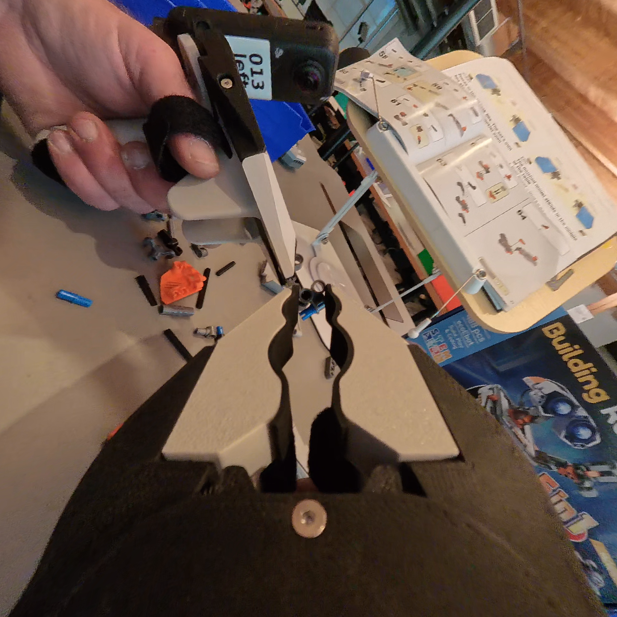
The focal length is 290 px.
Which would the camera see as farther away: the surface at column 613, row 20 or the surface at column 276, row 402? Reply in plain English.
As for the surface at column 613, row 20 and the surface at column 276, row 402, the farther away is the surface at column 613, row 20.
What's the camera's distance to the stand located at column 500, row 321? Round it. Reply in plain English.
The estimated depth of the stand located at column 500, row 321 from the camera is 31 cm.
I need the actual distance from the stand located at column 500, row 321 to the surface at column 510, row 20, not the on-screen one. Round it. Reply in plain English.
A string stretched from the stand located at column 500, row 321 to the surface at column 510, row 20 would measure 675 cm.
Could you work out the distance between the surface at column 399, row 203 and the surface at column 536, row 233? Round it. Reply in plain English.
Going straight from the surface at column 399, row 203 to the surface at column 536, row 233 covers 16 cm.
